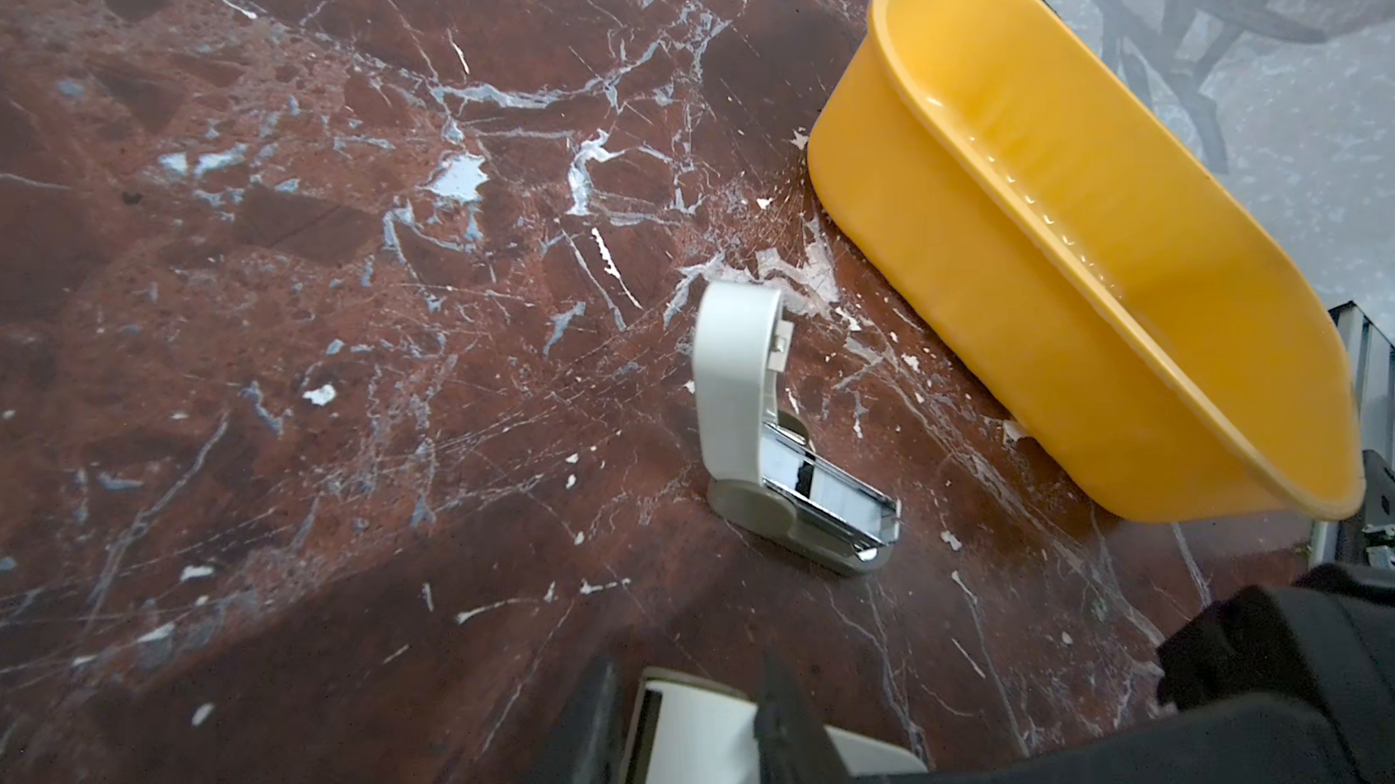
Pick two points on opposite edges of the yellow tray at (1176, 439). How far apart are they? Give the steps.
True size ≈ 20.8 cm
Edge pixels: (868, 35), (1322, 517)
Size in pixels = √((1322 − 868)² + (517 − 35)²) = 662 px
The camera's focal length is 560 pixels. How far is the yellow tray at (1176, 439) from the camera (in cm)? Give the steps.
Distance from the camera = focal length × true size / size in pixels = 560 × 20.8 / 662 = 17.6 cm
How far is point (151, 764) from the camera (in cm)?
10.3
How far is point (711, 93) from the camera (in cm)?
25.1
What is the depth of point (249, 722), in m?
0.111
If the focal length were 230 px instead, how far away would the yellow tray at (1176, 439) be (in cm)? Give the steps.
Distance from the camera = focal length × true size / size in pixels = 230 × 20.8 / 662 = 7.2 cm
